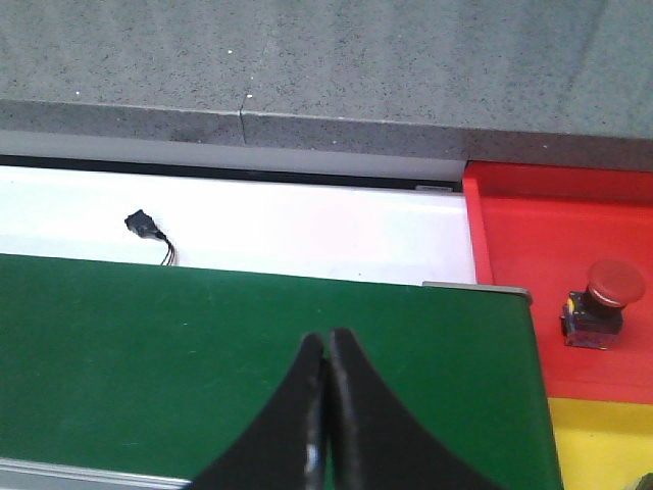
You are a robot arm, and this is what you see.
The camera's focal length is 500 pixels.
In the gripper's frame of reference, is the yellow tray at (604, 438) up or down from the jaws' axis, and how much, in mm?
The TCP, moving up or down in the tool frame to center on the yellow tray at (604, 438), needs to go 190 millimeters down.
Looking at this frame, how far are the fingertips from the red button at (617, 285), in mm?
Distance from the claw tips to the red button at (617, 285) is estimated at 315 millimeters.
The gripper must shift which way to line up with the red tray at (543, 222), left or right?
Relative to the end effector, the red tray at (543, 222) falls on the right.
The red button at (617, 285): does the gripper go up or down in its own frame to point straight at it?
To aim directly at the red button at (617, 285), the end effector must shift, in its own frame, down.
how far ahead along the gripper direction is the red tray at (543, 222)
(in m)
The approach depth from the fingertips to the red tray at (543, 222) is about 0.37 meters.
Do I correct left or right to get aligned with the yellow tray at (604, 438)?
With the gripper as reference, the yellow tray at (604, 438) sits to the right.
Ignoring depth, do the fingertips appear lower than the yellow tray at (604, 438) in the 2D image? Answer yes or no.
No.
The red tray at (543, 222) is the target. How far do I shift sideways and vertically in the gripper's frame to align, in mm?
Aligning the claw with the red tray at (543, 222) in the tool frame takes 215 millimeters right and 92 millimeters down.
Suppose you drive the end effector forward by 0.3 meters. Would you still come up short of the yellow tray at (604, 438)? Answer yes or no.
no
